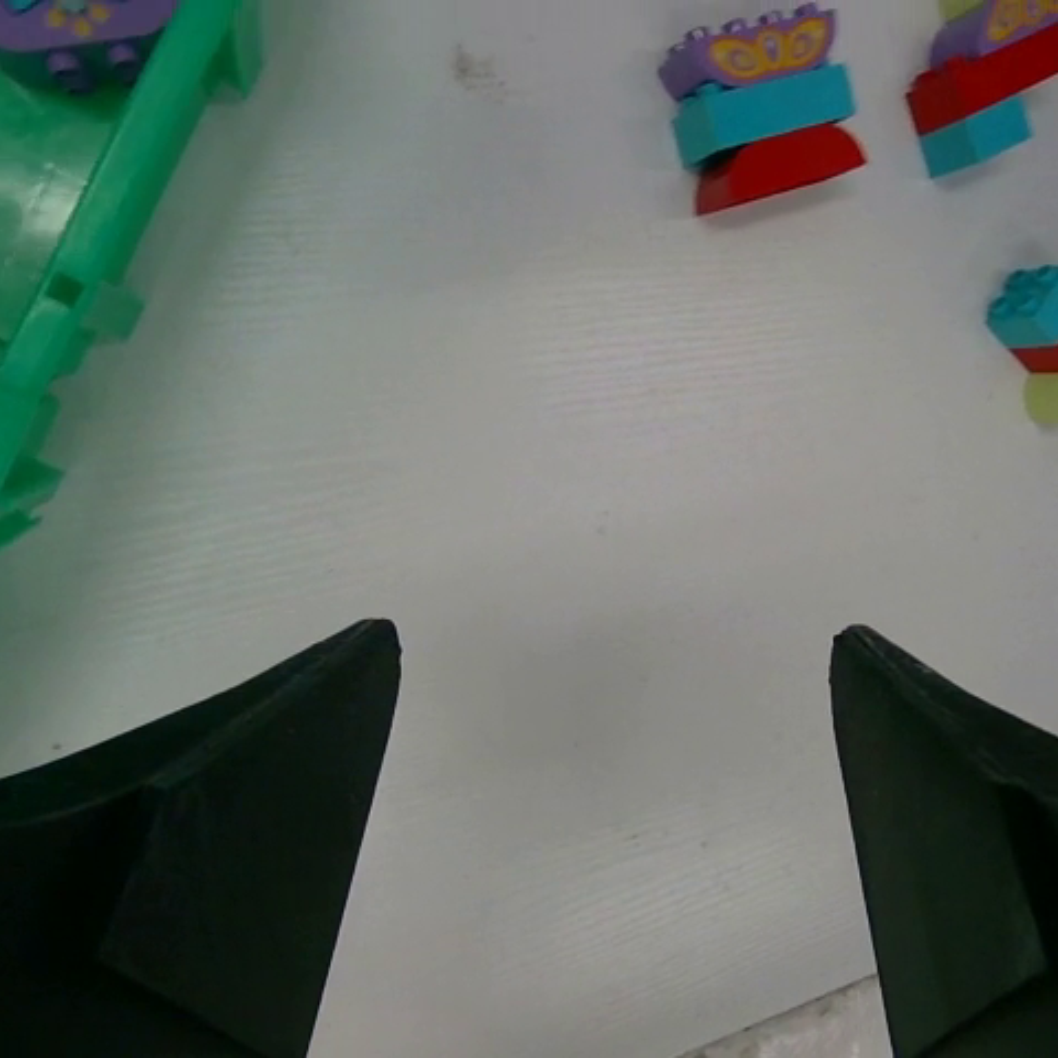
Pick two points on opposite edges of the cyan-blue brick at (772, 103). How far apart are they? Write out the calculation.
Real span ≈ 6.8 cm
Endpoints: (675, 135), (847, 79)
Apparent span = √((847 − 675)² + (135 − 79)²) = 181 px
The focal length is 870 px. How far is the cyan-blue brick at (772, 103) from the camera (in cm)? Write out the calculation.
Distance = focal length × real span / apparent span = 870 × 6.8 / 181 = 32.7 cm
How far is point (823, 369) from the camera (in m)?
0.378
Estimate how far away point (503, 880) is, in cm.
36.3
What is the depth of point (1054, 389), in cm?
40.3
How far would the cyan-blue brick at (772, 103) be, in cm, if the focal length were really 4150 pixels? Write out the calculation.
Distance = focal length × real span / apparent span = 4150 × 6.8 / 181 = 155.9 cm
